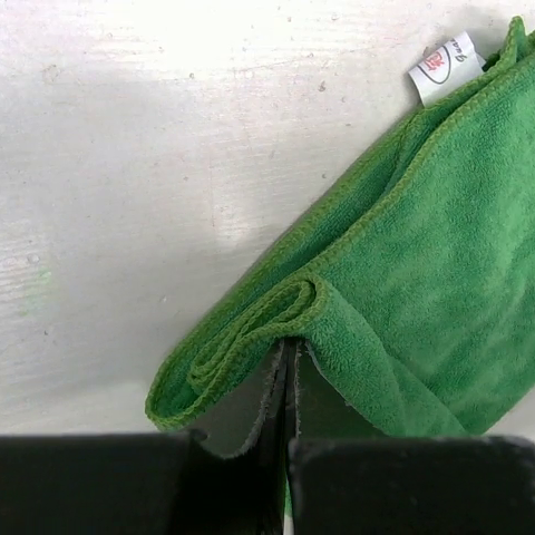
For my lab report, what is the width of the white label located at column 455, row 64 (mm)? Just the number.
16
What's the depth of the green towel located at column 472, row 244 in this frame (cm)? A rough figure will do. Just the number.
18
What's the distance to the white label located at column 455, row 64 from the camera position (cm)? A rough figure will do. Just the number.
16
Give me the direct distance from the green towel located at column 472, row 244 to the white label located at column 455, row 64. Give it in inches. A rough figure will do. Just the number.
3
